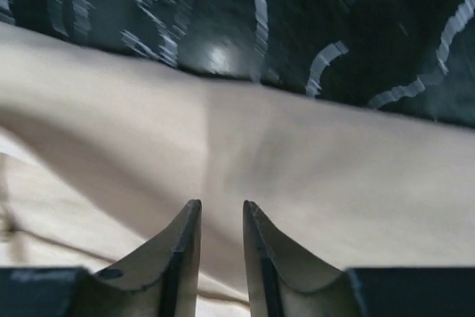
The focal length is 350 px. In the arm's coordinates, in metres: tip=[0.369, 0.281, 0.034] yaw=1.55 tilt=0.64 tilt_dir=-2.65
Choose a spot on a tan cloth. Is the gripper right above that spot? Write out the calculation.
Tan cloth: at (127, 137)
Where the gripper would land: (237, 189)
Offset right in the image ≈ -0.058 m
Offset up in the image ≈ 0.022 m
Image right, in the arm's axes = (cos(yaw), sin(yaw)) = (cos(1.55), sin(1.55)) = (0.021, 1.000)
Image up, in the arm's axes = (-sin(yaw), cos(yaw)) = (-1.000, 0.021)
Move = offset right × image right + offset up × image up = -0.058 × (0.021, 1.000) + 0.022 × (-1.000, 0.021) = (-0.023, -0.058) m
Goal = tip + move = (0.369, 0.281) + (-0.023, -0.058) = (0.346, 0.223) m
Length of the move = √((-0.023)² + (-0.058)²) = 0.062 m
Lined up (within 0.02 m)? 0.062 ≥ 0.02, so no
